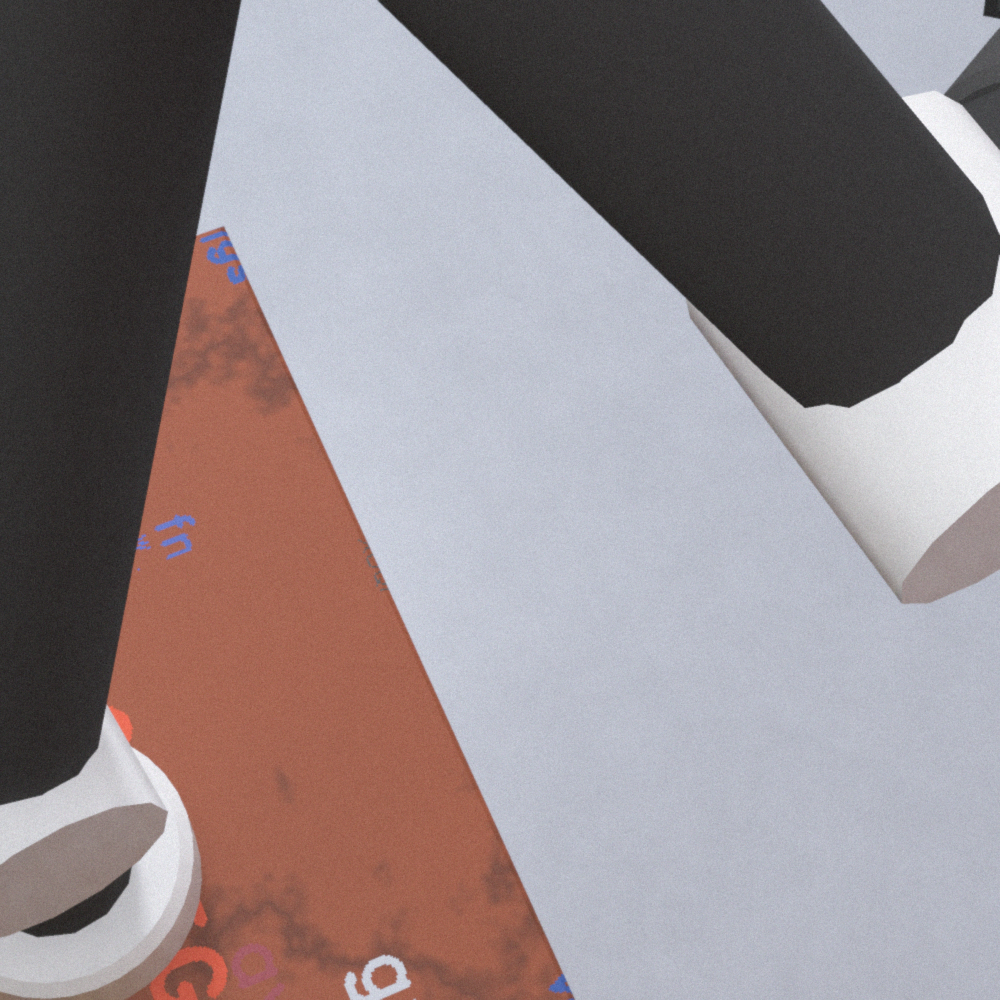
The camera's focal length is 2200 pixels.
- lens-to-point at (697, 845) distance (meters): 1.632
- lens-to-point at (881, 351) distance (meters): 0.387
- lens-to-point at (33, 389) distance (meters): 0.417
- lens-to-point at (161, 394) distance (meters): 0.450
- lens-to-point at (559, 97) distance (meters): 0.340
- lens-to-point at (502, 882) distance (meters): 0.736
